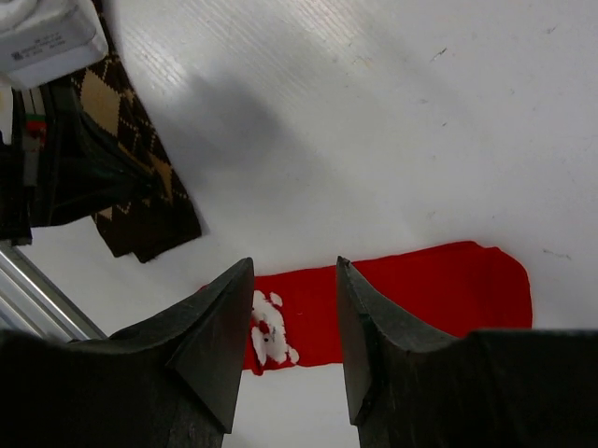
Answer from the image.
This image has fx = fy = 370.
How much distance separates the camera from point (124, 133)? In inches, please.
11.5 in.
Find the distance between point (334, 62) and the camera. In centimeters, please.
24.3 cm.
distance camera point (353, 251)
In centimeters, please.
27.2 cm.
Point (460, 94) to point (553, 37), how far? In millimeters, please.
57 mm.
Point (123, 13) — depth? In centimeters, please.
27.1 cm.
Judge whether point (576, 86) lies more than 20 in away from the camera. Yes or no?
No.
